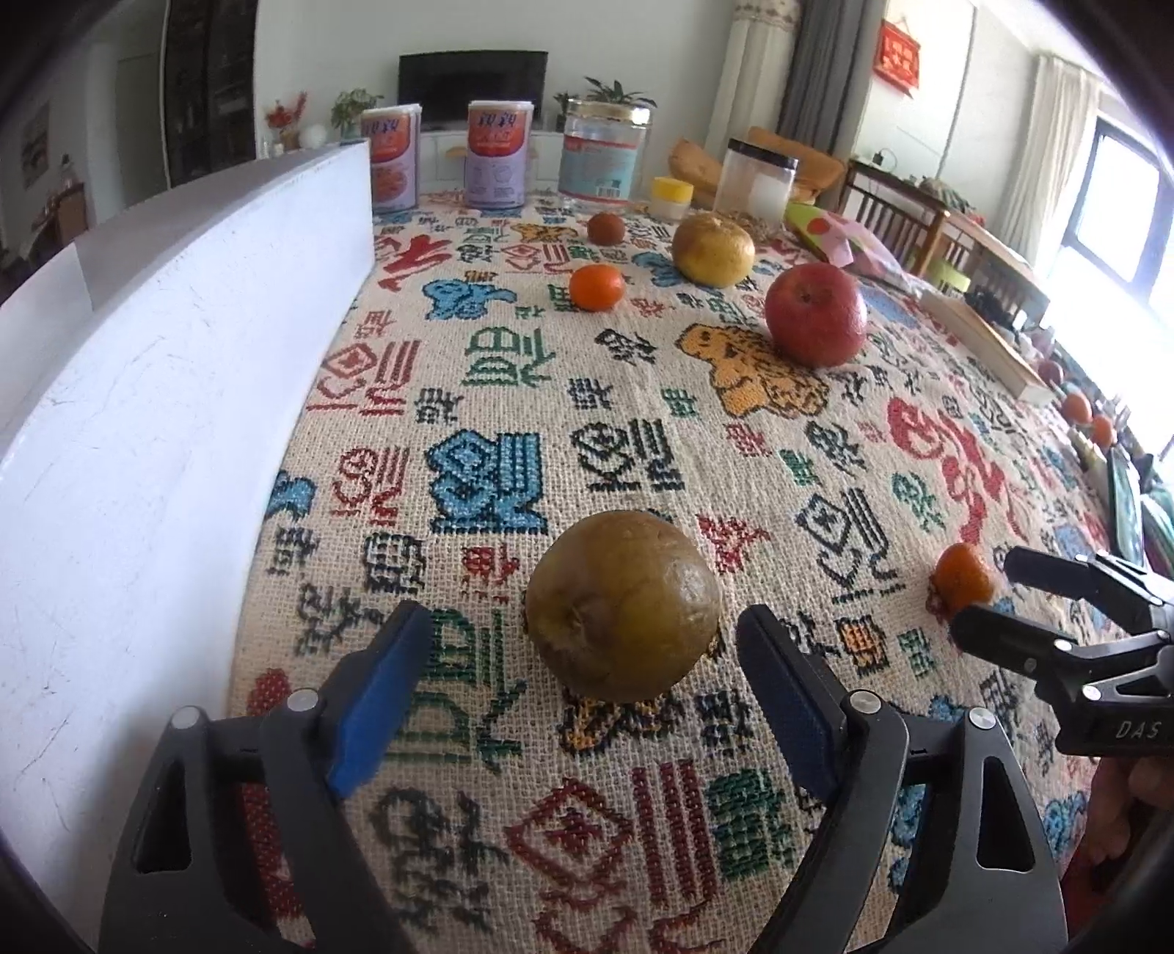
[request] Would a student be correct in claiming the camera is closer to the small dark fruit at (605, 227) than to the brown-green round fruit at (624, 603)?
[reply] no
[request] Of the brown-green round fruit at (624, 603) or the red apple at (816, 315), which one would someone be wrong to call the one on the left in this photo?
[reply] the red apple
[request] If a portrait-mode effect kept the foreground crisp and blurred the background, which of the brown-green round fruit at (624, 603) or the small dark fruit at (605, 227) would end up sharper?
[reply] the brown-green round fruit
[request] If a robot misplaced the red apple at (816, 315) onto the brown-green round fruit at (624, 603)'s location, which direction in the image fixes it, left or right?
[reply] right
